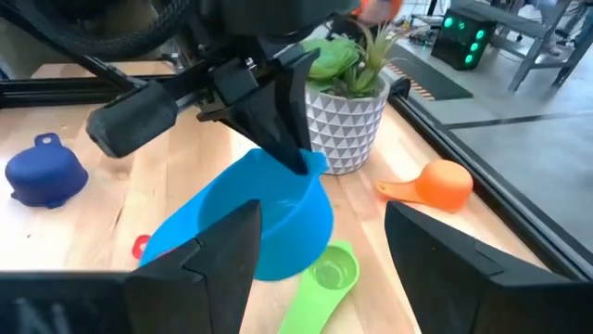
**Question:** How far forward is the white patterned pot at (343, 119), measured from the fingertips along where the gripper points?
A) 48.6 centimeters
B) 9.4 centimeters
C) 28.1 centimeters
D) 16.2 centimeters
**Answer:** C)

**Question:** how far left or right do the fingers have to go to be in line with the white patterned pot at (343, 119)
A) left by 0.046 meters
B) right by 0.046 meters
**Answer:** B)

